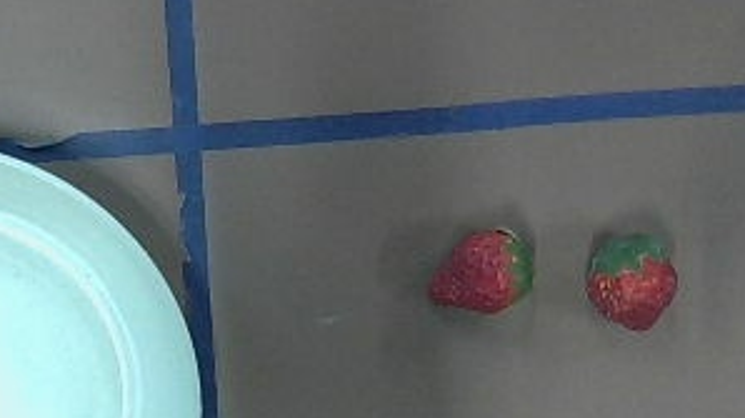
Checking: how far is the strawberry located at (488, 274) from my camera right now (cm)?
42.6 centimeters
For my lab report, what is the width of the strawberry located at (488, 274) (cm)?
3.3 centimeters
